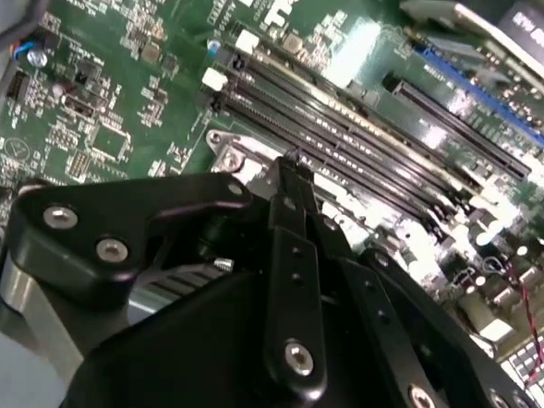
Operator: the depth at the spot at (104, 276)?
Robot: The spot at (104, 276) has a depth from the camera of 6.7cm.
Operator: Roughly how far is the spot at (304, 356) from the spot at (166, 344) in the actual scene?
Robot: Straight-line distance, the spot at (304, 356) to the spot at (166, 344): 2.5cm.
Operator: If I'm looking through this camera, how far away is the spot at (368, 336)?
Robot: Measured from the camera, the spot at (368, 336) is 7.8cm away.
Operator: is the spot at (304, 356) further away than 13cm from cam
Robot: nope
